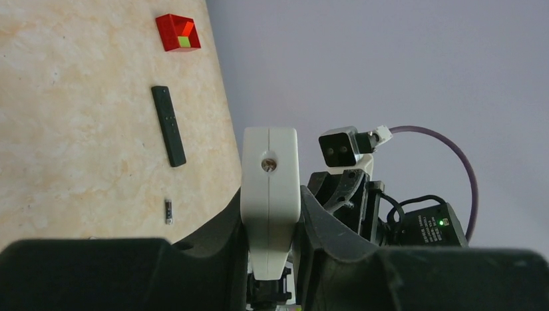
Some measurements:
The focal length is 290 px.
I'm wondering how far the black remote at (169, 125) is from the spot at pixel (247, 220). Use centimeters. Best guess: 47.6 centimeters.
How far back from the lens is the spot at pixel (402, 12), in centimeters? Its depth is about 71.4 centimeters.
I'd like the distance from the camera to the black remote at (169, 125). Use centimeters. Somewhere near 53.0 centimeters.
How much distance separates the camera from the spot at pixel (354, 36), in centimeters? About 75.5 centimeters.
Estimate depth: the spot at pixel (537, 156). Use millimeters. That's 690 millimeters.
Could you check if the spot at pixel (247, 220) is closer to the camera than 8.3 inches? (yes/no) yes
